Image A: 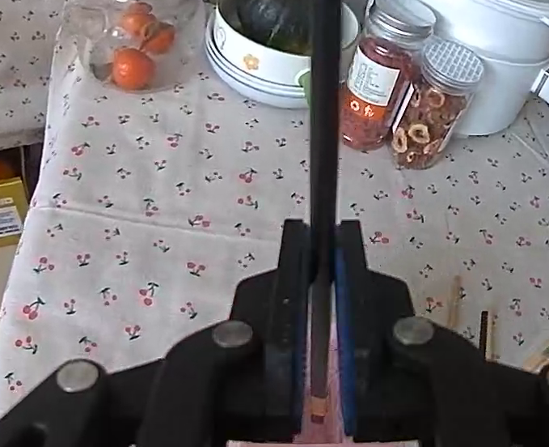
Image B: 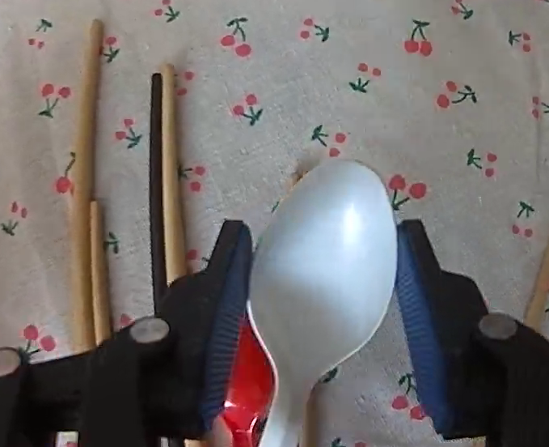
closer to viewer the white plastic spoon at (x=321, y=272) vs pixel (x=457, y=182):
the white plastic spoon at (x=321, y=272)
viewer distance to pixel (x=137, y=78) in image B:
19 cm
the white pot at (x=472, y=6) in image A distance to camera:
38 cm
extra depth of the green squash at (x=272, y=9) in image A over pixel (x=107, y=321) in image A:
11 cm
